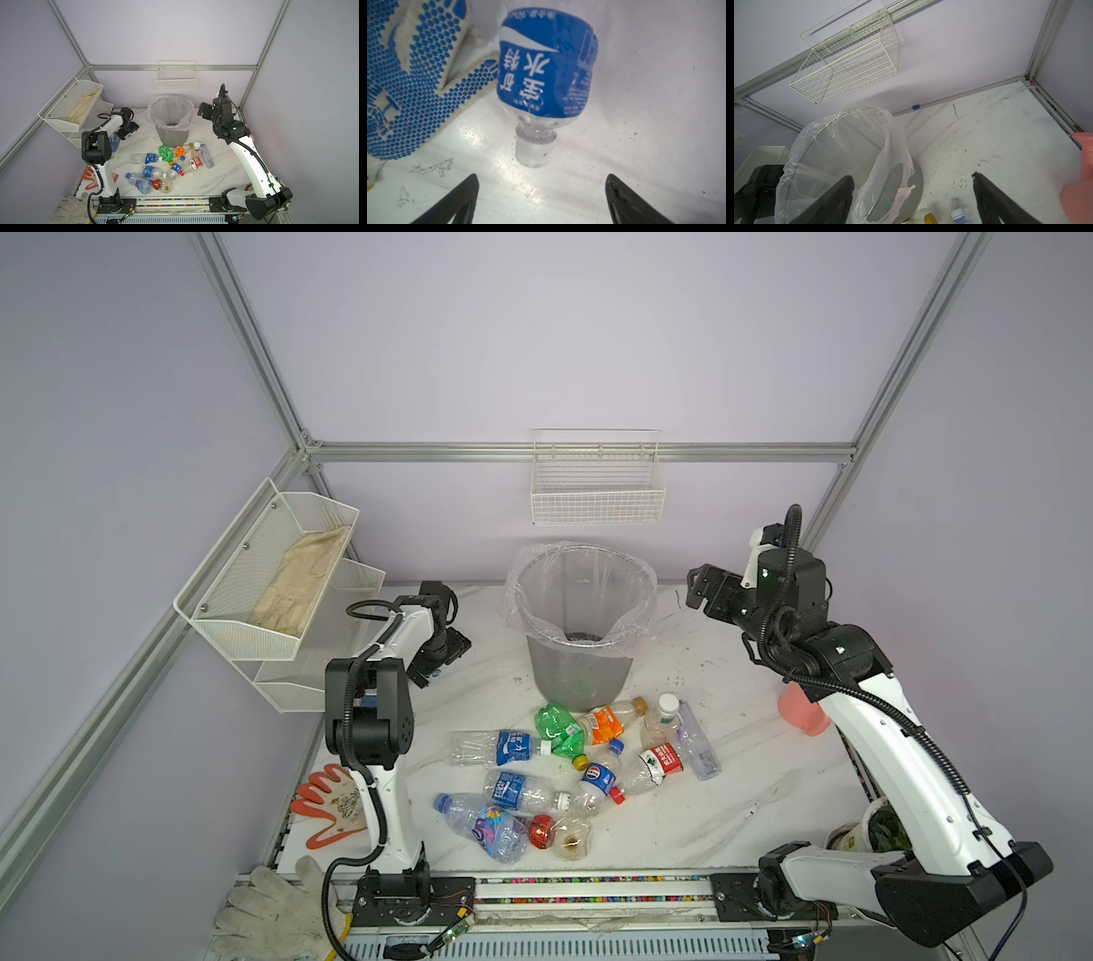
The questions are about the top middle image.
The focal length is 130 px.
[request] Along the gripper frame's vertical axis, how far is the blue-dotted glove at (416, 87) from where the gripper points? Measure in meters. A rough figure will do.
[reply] 0.05 meters up
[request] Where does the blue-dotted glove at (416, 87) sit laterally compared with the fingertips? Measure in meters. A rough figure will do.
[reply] 0.11 meters to the left
